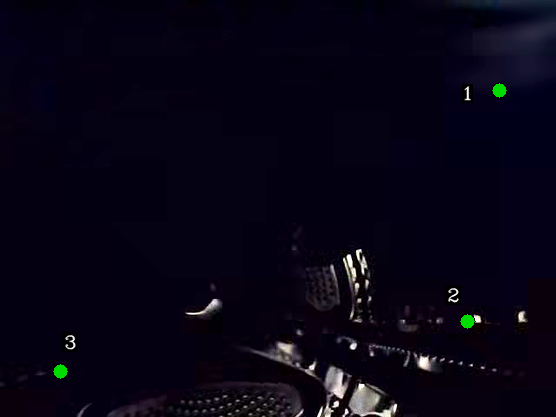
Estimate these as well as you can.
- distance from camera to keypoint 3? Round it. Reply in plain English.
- 6cm from the camera.
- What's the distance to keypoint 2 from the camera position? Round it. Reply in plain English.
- Maybe 7cm.
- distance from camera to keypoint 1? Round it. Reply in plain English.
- That's 7cm.
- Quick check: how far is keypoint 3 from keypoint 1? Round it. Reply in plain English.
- About 13cm apart.
